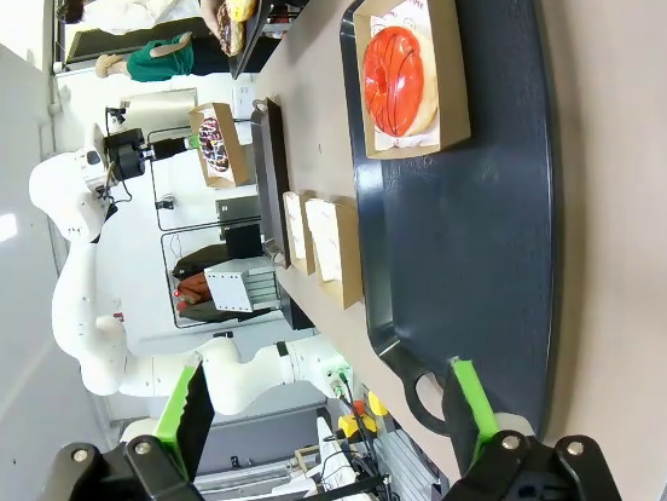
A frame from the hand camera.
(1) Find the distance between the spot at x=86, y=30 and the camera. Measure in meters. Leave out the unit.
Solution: 3.964
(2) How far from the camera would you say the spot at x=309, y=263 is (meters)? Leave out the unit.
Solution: 0.757
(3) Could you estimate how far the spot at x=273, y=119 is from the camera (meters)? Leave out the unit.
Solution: 0.901
